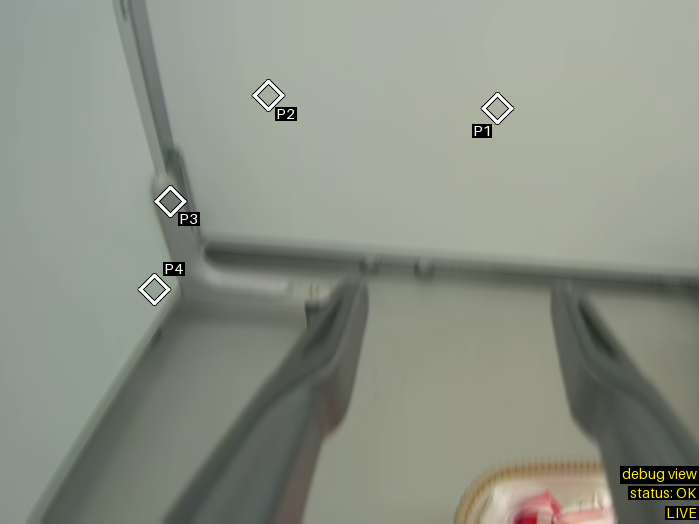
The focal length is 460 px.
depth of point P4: 70.6 cm
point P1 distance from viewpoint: 68.8 cm
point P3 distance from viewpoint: 69.9 cm
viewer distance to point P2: 74.0 cm
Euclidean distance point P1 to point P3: 48.9 cm
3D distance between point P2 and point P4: 32.7 cm
